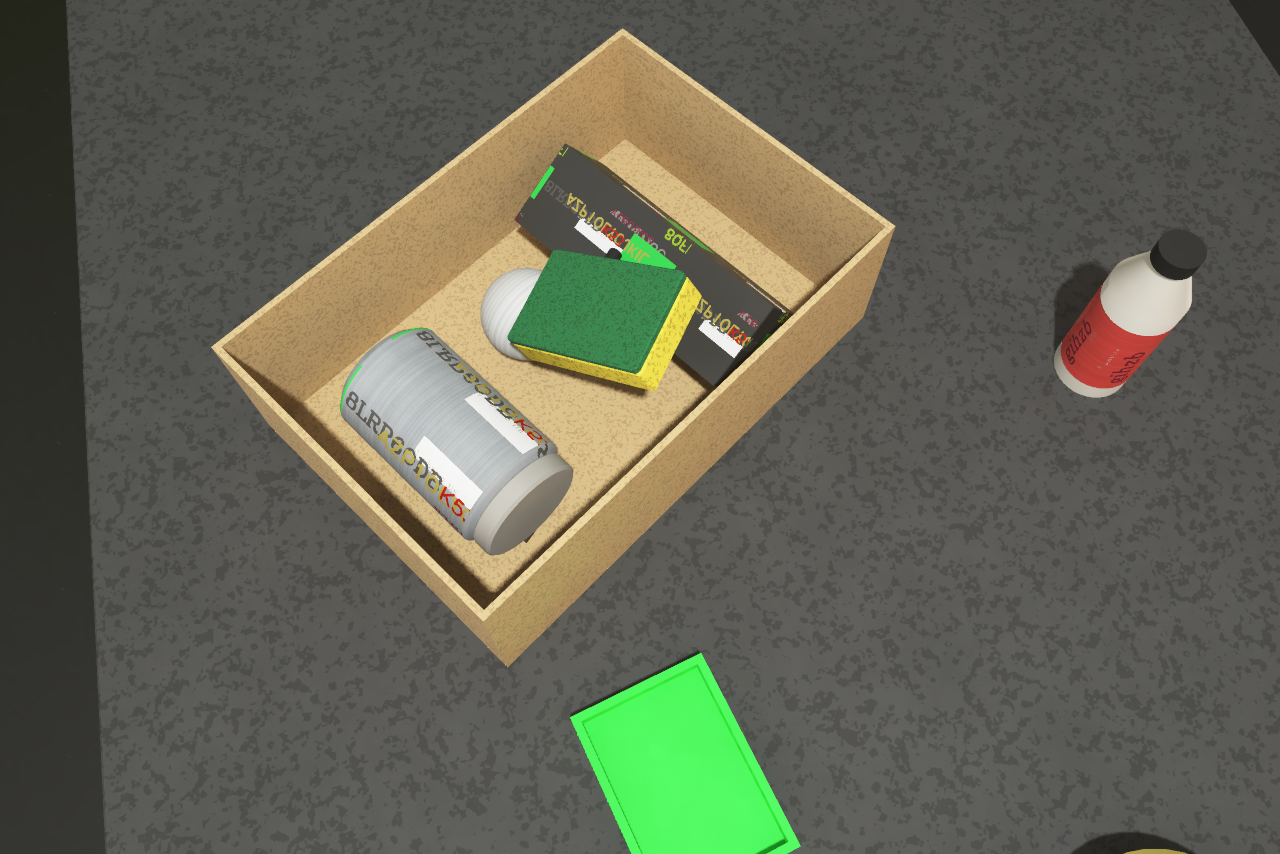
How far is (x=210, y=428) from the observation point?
802 mm

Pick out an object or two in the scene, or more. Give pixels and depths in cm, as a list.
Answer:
- box (648, 235): 76.8 cm
- sponge (606, 317): 68.7 cm

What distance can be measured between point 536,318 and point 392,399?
0.366 ft

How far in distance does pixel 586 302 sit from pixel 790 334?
136 mm

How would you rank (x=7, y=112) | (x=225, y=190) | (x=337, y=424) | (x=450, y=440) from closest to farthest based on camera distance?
(x=450, y=440) → (x=337, y=424) → (x=225, y=190) → (x=7, y=112)

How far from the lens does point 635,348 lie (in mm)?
664

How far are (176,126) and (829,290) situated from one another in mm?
589

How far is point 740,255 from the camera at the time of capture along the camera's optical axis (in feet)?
2.827

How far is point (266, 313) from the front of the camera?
0.706 metres

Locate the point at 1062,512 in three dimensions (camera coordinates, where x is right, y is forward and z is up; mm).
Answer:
(303, 771, -61)

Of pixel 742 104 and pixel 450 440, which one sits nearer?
pixel 450 440

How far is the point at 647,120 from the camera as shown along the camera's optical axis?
0.865 meters

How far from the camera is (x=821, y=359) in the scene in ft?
2.706

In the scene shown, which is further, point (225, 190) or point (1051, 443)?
point (225, 190)

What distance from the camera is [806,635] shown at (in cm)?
73.4

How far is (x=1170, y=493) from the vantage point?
0.777 meters

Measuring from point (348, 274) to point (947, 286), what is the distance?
1.504 ft

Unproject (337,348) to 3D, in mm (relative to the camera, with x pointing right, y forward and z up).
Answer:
(-224, 795, 58)
